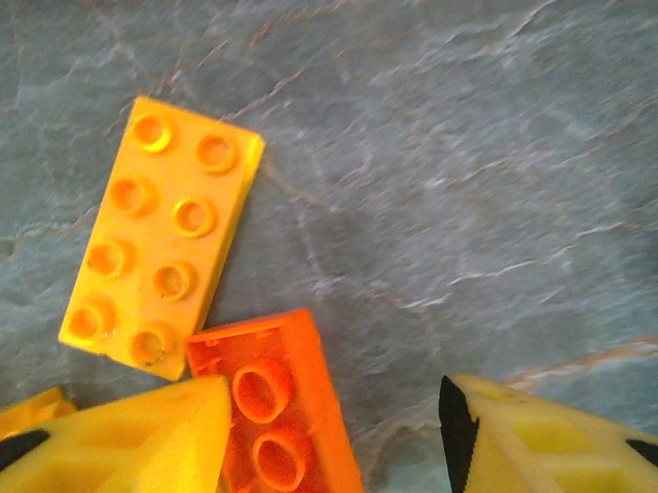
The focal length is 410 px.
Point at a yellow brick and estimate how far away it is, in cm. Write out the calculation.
Location: (186, 166)
Opposite edges: (120, 361), (202, 116)
Size in pixels = sqrt((202 - 120)**2 + (361 - 116)**2) = 258 px
True size ~ 6.2 cm
Distance = focal length * true size / size in pixels = 410 * 6.2 / 258 = 9.9 cm
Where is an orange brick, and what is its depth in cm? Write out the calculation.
Location: (289, 442)
Opposite edges: (231, 426), (335, 396)
Size in pixels = sqrt((335 - 231)**2 + (426 - 396)**2) = 108 px
True size ~ 2.5 cm
Distance = focal length * true size / size in pixels = 410 * 2.5 / 108 = 9.5 cm
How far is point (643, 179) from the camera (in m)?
0.103
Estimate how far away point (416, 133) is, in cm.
10.5
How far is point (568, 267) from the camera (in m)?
0.104
